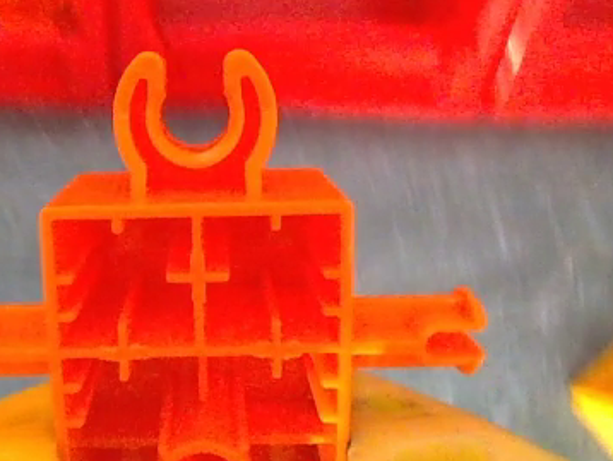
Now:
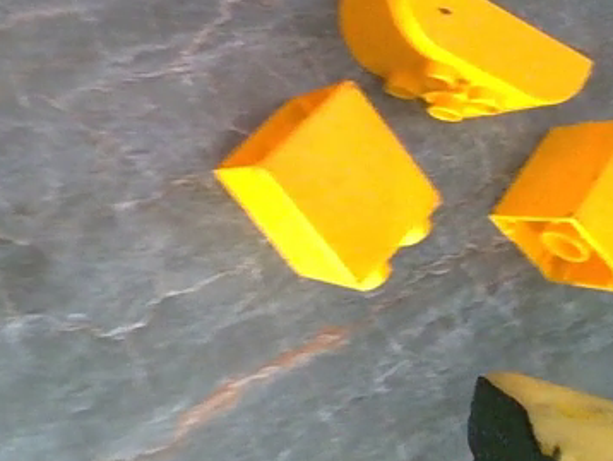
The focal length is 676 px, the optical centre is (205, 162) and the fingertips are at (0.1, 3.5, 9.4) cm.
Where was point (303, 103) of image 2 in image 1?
out of view
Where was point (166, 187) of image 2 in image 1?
[529, 397]
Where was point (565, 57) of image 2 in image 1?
out of view
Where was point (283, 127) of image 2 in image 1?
out of view
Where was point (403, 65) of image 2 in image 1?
out of view
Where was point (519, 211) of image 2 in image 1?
out of view
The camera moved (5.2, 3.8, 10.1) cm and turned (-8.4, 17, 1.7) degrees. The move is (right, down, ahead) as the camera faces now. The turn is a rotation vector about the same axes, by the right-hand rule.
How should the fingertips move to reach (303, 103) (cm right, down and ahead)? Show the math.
Same point in image 1: out of view, so can't triangulate
Depth by eye ≈ 17.5 cm
Right of the camera = (x - centre x) * depth / focal length = (303 - 205) * 17.5 / 676 = 2.5 cm
Down from the camera = (y - centre y) * depth / focal length = (103 - 162) * 17.5 / 676 = -1.5 cm
Offset = (right, down, depth) - fingertips = (2.5, -1.5, 17.5) - (0.1, 3.5, 9.4) = (2.4, -5.0, 8.1) cm
Between the fingers? no
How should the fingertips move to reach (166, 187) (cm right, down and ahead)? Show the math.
Same point in image 1: (529, 397)
Lens distortion: small
Without the rotation = (529, 397) rotated by (8.4, -17, -1.7) degrees = (305, 269)
Shift in x = 305 - 166 = 139 px
Pixels from centre = 305 - 205 = 100 px
Depth = (focal length * move right - pixels from centre * move ahead) / shift = (676 * 5.2 - 100 * 10.1) / 139 = (3515.2 - 1010) / 139 = 2505.2 / 139 = 18.0 cm
Right of the camera = (x - centre x) * depth / focal length = (166 - 205) * 18.0 / 676 = -1.0 cm
Down from the camera = (y - centre y) * depth / focal length = (187 - 162) * 18.0 / 676 = 0.7 cm
Offset = (right, down, depth) - fingertips = (-1.0, 0.7, 18.0) - (0.1, 3.5, 9.4) = (-1.1, -2.8, 8.6) cm
Between the fingers? no
